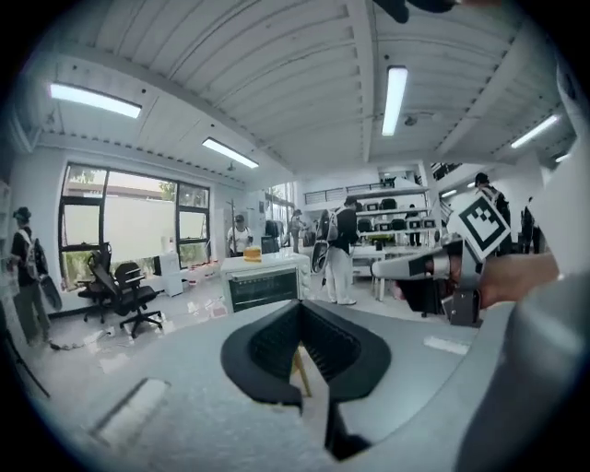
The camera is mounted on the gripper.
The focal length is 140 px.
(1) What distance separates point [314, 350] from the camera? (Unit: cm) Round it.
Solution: approx. 8 centimetres
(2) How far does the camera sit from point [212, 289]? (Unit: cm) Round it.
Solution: approx. 250 centimetres
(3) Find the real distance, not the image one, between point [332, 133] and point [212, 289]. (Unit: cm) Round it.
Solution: approx. 390 centimetres
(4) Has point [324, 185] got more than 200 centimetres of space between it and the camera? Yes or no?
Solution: yes
